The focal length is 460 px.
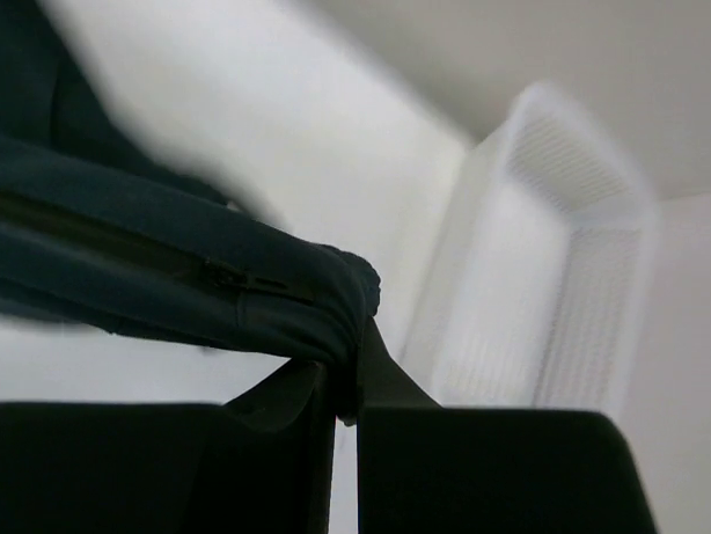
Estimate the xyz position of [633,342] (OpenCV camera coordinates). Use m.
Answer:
(0.319, 0.086, 0.507)

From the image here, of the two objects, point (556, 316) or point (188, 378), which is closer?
point (188, 378)

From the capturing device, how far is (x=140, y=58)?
13.69 inches

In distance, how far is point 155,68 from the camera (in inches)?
13.89

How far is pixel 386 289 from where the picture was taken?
0.46m

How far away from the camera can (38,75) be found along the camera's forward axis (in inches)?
12.11

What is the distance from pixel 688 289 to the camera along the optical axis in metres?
0.49

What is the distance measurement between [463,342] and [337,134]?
261 millimetres

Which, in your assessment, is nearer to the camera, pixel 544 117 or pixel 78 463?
pixel 78 463

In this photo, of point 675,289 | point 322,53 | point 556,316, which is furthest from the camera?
point 556,316

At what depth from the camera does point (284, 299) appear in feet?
0.42

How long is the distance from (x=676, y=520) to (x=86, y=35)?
2.124ft

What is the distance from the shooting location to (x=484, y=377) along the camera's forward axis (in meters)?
0.52

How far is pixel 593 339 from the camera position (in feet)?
1.76

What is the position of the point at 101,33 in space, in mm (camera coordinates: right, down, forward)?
(-187, -172, 335)

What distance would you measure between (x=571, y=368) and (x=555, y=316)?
0.231 feet

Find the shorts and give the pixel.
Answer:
[161, 269]

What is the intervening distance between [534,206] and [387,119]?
0.23 metres
